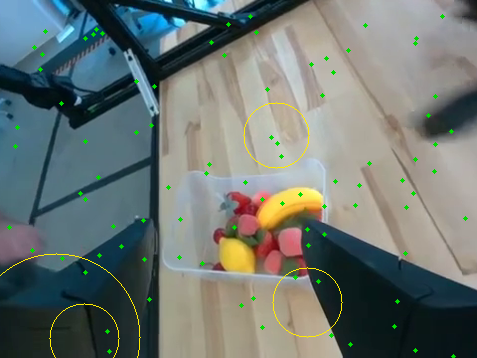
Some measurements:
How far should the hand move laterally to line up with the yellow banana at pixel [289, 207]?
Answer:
Right 92mm
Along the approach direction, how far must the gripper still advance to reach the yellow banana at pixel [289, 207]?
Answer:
271mm
